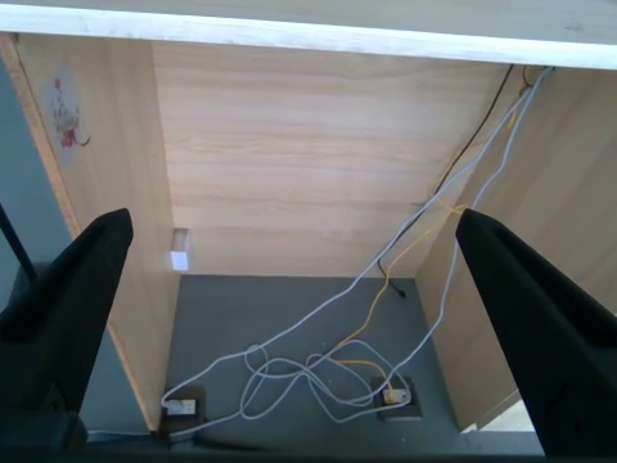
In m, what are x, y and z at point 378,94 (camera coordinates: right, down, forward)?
(0.143, -0.283, 0.937)

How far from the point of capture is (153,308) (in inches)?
35.49

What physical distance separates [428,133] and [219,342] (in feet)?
2.504

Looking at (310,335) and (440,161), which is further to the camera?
(310,335)

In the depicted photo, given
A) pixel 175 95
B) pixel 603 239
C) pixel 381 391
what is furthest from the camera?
pixel 381 391

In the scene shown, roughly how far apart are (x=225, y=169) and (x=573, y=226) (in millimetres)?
714

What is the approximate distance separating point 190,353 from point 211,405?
0.154m

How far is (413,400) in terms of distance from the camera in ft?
3.854

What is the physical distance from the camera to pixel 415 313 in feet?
4.421

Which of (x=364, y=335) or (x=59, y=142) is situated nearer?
(x=59, y=142)

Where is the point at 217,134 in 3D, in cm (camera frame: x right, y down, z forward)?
(-20.3, -21.1, 95.5)

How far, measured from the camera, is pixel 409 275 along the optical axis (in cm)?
141.9

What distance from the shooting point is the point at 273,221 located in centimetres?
118.0

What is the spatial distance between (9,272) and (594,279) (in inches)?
55.44

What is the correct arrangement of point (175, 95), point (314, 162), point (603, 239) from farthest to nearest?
1. point (314, 162)
2. point (175, 95)
3. point (603, 239)

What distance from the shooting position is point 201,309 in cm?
124.1

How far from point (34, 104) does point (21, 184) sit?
1.196 m

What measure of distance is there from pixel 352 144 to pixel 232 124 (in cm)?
28.1

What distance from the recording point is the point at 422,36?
33.0cm

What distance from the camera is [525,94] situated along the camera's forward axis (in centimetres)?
93.0

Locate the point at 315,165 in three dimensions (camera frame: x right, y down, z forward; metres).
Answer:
(0.014, -0.153, 1.054)

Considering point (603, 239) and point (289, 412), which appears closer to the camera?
point (603, 239)

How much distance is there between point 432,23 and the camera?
13.17 inches
